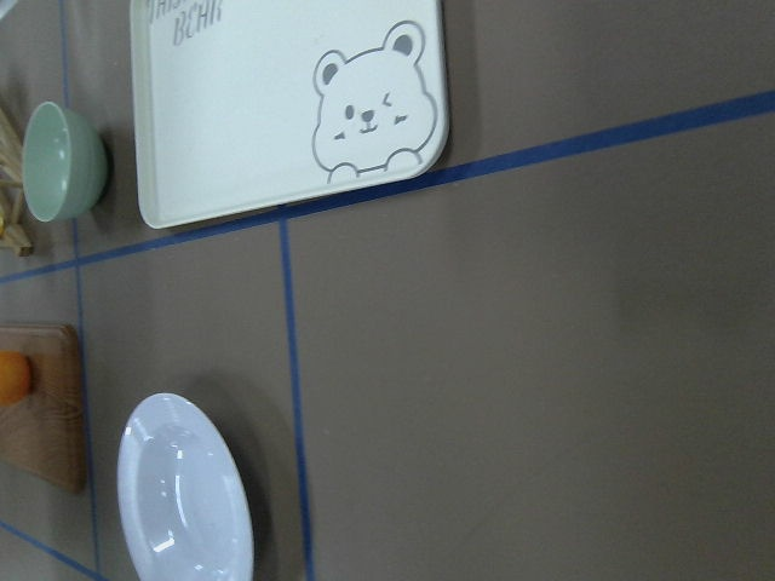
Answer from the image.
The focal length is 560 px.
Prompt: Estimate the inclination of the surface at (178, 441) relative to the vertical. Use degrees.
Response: 63

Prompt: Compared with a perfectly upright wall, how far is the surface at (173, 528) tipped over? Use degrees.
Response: 72

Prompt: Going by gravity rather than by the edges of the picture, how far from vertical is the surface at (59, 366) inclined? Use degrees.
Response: 88

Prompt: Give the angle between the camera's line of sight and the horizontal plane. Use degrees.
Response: 51

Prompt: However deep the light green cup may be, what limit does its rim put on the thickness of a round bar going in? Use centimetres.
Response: 12.6

